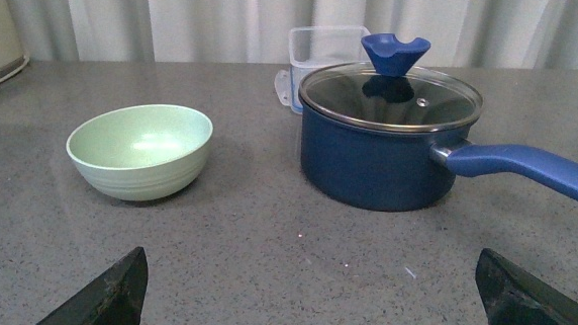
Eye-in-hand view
### fingertips to the blue handle at (551, 170), forward component along the approach axis only?
(A) 32.4 cm
(B) 14.0 cm
(C) 49.3 cm
(D) 21.3 cm
B

### How far must I translate sideways so my jaws align with the blue handle at (551, 170)?
(A) left by 16.7 cm
(B) right by 16.7 cm
B

### From the tips of the fingers, how far forward along the approach axis is the green bowl at (140, 152)?
(A) 19.8 cm
(B) 30.3 cm
B

### Would you need to slide right to line up with the green bowl at (140, 152)?
(A) Yes
(B) No
B

